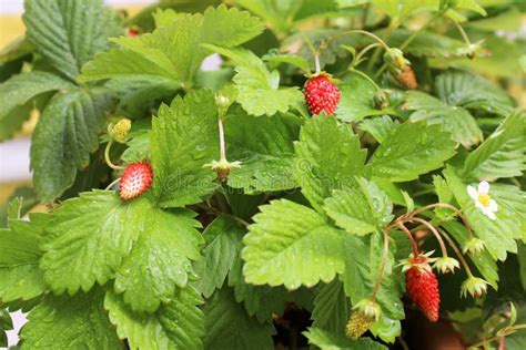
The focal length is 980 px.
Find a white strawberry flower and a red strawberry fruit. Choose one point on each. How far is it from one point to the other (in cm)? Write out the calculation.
White strawberry flower: pixel (483, 199), depth ≈ 30.6 cm
Red strawberry fruit: pixel (423, 287), depth ≈ 29.3 cm
Offset across the image ≈ 3.3 cm
Depth offset = 30.6 - 29.3 = 1.3 cm
Total distance = sqrt(offset across the image^2 + depth offset^2) = sqrt(3.3^2 + 1.3^2) = 3.5 cm
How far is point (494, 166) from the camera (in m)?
0.331
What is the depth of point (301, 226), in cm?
28.9
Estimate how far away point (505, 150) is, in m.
0.332
